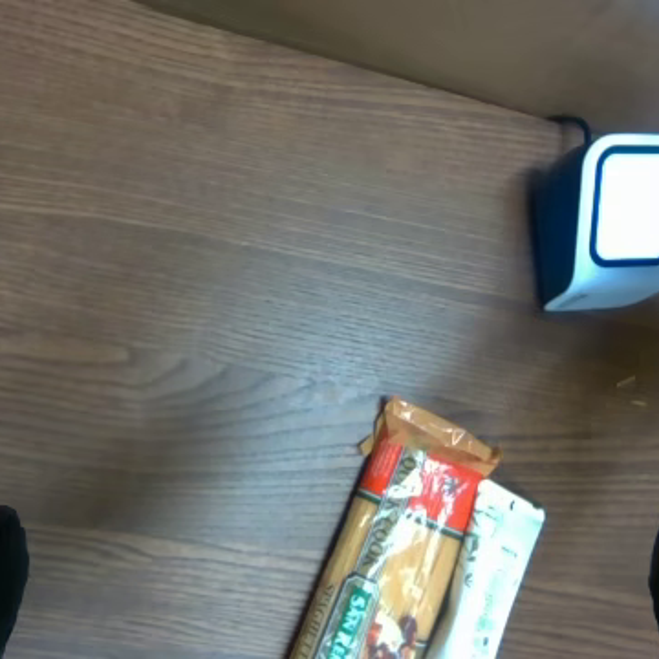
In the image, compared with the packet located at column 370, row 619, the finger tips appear higher.
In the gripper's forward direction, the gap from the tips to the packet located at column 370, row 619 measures 20.0 cm.
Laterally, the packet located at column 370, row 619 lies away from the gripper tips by 2.7 cm to the right.
